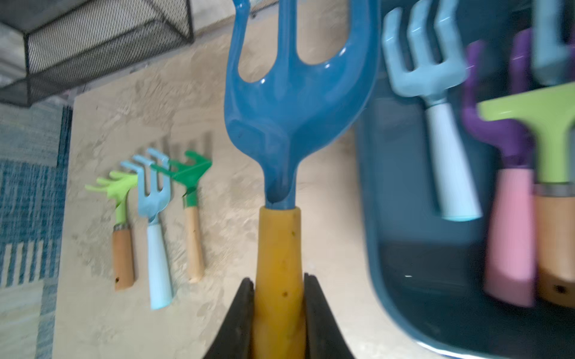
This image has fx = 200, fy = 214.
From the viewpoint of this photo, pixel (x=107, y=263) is 0.32 m away.
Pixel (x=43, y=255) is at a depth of 0.36 m.
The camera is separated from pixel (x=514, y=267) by 0.16 m.
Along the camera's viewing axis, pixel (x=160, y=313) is 0.28 m out.
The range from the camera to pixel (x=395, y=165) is 0.20 m.
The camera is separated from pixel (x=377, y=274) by 0.14 m.
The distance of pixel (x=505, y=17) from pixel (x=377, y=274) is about 0.26 m.
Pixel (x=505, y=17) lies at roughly 0.19 m from the camera.
